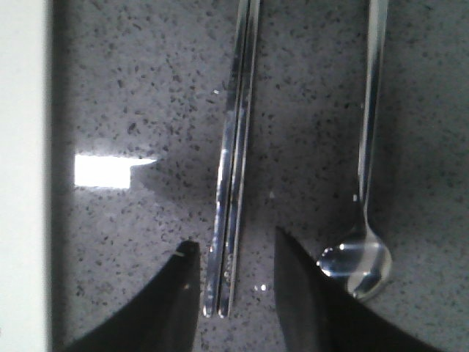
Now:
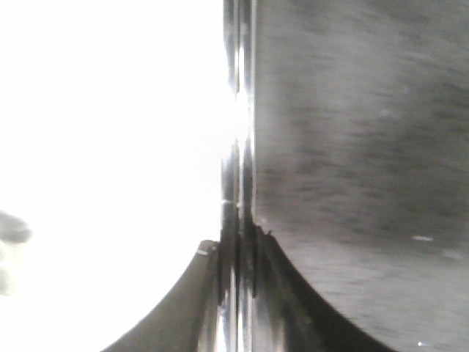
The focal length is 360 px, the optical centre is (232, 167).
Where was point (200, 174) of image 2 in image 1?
[21, 143]
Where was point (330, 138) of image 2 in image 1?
[148, 96]
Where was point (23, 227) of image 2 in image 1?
out of view
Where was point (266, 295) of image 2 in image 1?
on the gripper
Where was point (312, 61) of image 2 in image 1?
[116, 20]
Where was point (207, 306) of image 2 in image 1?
on the gripper
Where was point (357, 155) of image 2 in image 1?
[177, 109]
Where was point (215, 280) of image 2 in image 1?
on the gripper
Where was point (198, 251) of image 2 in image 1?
on the gripper
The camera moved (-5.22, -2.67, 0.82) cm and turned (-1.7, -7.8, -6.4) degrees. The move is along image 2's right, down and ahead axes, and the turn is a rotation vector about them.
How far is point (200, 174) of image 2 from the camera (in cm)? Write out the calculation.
Same point in image 1: (21, 143)
Lens distortion: small
Without the rotation = (21, 143) rotated by (1.7, 7.8, 6.4) degrees = (86, 115)
Disparity in x = 86 - 200 = -114 px
Pixels from centre = 86 - 232 = -146 px
Depth = (focal length · move right - pixels from centre · move ahead) / disparity = (360 · (-5.22) - (-146) · 0.82) / (-114) = (-1879.2 - (-119.72)) / (-114) = -1759.48 / (-114) = 15.4 cm
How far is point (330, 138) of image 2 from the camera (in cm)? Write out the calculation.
Same point in image 1: (148, 96)
Lens distortion: small
Without the rotation = (148, 96) rotated by (1.7, 7.8, 6.4) degrees = (207, 80)
Disparity in x = 207 - 330 = -123 px
Pixels from centre = 207 - 232 = -25 px
Depth = (focal length · move right - pixels from centre · move ahead) / disparity = (360 · (-5.22) - (-25) · 0.82) / (-123) = (-1879.2 - (-20.5)) / (-123) = -1858.7 / (-123) = 15.1 cm
